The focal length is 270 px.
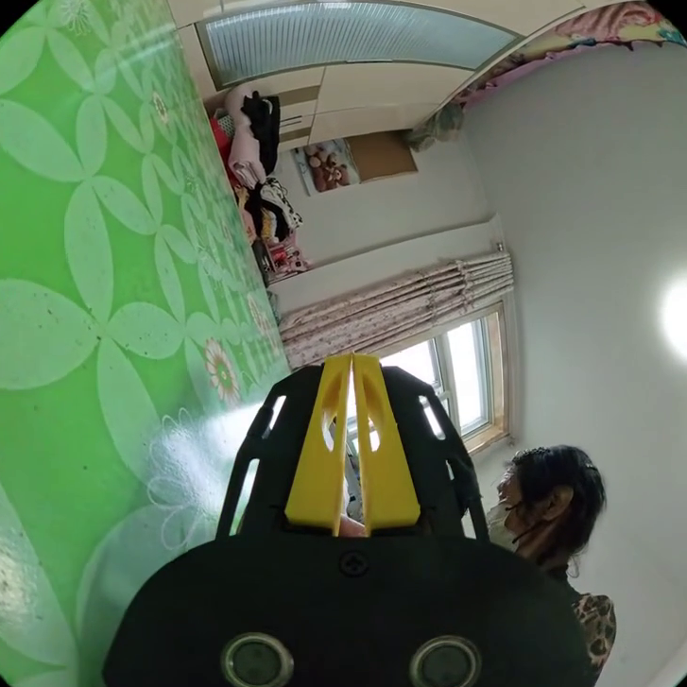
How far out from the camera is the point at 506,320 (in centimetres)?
277.3

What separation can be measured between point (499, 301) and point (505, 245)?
0.64 metres

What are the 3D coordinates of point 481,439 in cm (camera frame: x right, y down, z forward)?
(195.0, 133.5, 331.4)

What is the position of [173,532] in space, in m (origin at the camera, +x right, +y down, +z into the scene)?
(-0.088, 0.096, 0.099)

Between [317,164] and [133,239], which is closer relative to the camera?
[133,239]

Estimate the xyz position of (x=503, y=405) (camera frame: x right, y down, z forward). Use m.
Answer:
(2.194, 0.830, 3.216)

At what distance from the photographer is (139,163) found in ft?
0.56

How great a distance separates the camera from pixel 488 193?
2.36 metres

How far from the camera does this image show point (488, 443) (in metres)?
3.28

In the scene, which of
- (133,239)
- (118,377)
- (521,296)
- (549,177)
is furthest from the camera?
(521,296)

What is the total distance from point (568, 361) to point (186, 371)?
10.007ft

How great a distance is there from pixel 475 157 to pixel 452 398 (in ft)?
9.30

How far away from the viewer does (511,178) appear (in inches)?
77.97

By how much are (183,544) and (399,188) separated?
2703 millimetres

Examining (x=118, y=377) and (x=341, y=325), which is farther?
(x=341, y=325)

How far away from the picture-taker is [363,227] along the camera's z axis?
7.393 ft

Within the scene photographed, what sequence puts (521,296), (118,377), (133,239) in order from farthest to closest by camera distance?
(521,296) → (133,239) → (118,377)

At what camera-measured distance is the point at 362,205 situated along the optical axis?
2.21 m

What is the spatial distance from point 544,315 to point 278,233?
102.20 inches

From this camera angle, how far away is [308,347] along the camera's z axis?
2145 millimetres

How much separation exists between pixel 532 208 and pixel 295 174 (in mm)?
2156

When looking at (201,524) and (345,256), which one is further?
(345,256)

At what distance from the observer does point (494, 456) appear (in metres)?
3.21
